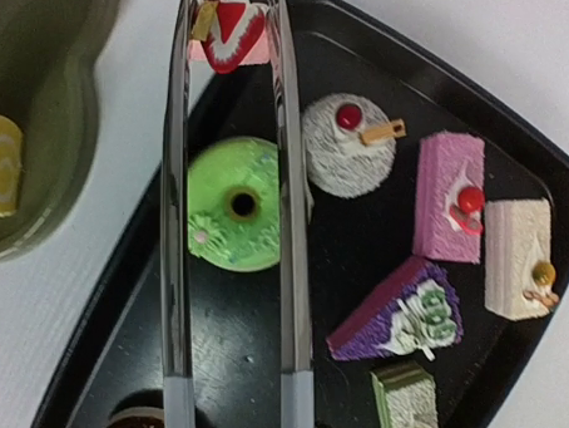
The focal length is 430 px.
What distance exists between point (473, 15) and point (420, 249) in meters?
0.16

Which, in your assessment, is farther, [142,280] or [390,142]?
[142,280]

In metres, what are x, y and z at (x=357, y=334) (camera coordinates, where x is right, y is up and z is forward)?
(0.038, -0.061, 0.211)

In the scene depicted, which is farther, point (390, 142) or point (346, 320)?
point (346, 320)

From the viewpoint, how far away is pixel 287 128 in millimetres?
93

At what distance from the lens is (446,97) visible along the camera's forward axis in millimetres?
237

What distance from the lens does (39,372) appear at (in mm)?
230

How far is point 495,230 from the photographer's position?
23.1 centimetres

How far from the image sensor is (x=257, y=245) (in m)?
0.21

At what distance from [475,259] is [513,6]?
0.595ft

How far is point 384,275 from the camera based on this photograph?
9.53 inches

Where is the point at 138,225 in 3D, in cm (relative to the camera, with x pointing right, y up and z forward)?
(-7.5, -0.6, 21.2)

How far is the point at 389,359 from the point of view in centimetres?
24.2

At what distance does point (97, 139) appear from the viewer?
0.23 m

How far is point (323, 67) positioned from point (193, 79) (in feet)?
0.25

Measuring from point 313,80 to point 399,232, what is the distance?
100 mm

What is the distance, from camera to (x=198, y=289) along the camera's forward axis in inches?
9.29

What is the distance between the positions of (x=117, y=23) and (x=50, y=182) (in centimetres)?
10.6

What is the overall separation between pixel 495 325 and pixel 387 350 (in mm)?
89

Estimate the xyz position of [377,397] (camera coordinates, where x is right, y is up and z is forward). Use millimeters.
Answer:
(56, -106, 234)

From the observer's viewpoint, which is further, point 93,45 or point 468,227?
point 93,45
